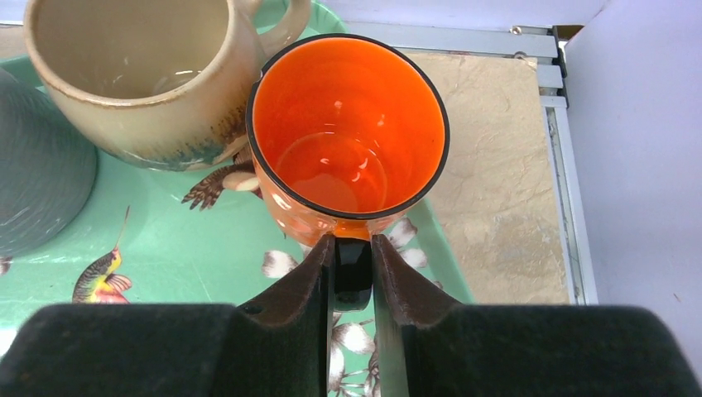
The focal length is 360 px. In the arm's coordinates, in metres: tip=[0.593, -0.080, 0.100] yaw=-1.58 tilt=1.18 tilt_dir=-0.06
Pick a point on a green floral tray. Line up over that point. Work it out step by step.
Green floral tray: at (210, 255)
Going straight down, the gripper lands at: (353, 240)
Error right in the image: about -0.079 m
Error up in the image: about 0.003 m
Image right, in the arm's axes = (cos(yaw), sin(yaw)) = (cos(-1.58), sin(-1.58)) = (-0.009, -1.000)
Image up, in the arm's axes = (-sin(yaw), cos(yaw)) = (1.000, -0.009)
Move = error right * image right + error up * image up = -0.079 * (-0.009, -1.000) + 0.003 * (1.000, -0.009) = (0.004, 0.079) m
Target = tip + move = (0.593, -0.080) + (0.004, 0.079) = (0.597, -0.001) m
Distance to move = sqrt(0.004^2 + 0.079^2) = 0.079 m
Lined up before the move (within 0.02 m)? 0.079 >= 0.02, so no
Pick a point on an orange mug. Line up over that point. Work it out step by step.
Orange mug: at (347, 119)
Going straight down, the gripper lands at: (353, 240)
Error right in the image: about -0.003 m
Error up in the image: about 0.061 m
Image right, in the arm's axes = (cos(yaw), sin(yaw)) = (cos(-1.58), sin(-1.58)) = (-0.009, -1.000)
Image up, in the arm's axes = (-sin(yaw), cos(yaw)) = (1.000, -0.009)
Move = error right * image right + error up * image up = -0.003 * (-0.009, -1.000) + 0.061 * (1.000, -0.009) = (0.061, 0.002) m
Target = tip + move = (0.593, -0.080) + (0.061, 0.002) = (0.654, -0.078) m
Distance to move = sqrt(0.061^2 + 0.002^2) = 0.061 m
Lined up before the move (within 0.02 m)? 0.061 >= 0.02, so no
